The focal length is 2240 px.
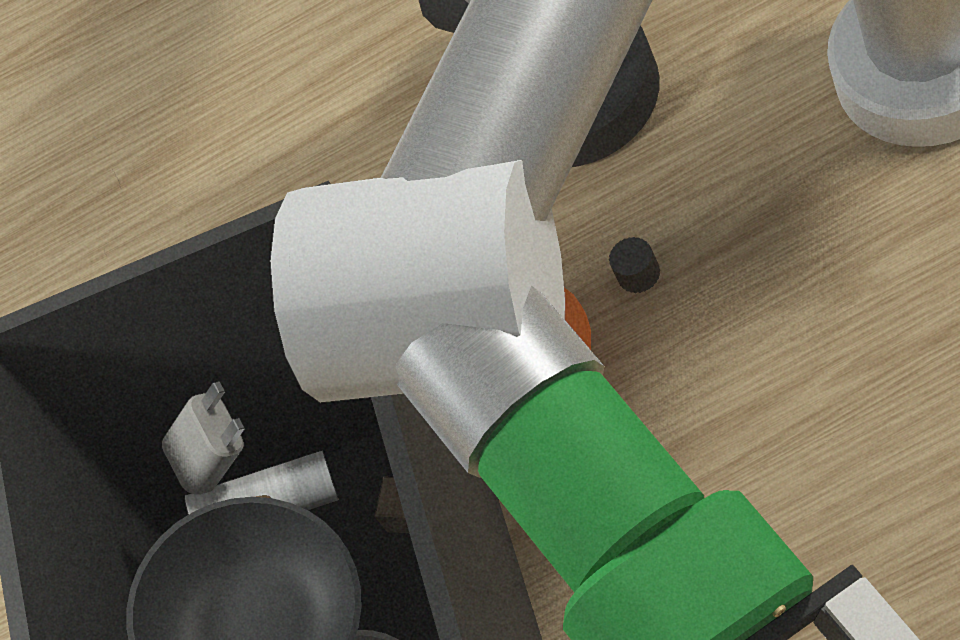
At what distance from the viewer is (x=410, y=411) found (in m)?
1.06

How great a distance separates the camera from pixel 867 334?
47.88 inches

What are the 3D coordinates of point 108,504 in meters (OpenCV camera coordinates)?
(-0.200, 0.099, 1.208)

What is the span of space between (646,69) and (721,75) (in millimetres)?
51

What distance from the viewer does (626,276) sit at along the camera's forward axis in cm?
125.8

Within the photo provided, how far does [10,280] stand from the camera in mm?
1415

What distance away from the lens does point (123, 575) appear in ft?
3.88

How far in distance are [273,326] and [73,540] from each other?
149 mm

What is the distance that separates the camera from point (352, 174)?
4.513ft

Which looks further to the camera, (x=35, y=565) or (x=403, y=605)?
(x=403, y=605)

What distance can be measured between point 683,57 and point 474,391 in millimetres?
597

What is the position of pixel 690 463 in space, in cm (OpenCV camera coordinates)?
(11.3, 7.7, 121.0)

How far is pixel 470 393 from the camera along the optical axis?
790 millimetres

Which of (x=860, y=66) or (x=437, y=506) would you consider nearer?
(x=437, y=506)

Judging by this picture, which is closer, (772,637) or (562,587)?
(772,637)

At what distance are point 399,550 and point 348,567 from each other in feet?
0.63

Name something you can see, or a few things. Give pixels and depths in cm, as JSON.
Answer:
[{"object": "cap", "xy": [634, 264], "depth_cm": 125.8}]

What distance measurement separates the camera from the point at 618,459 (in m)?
0.78
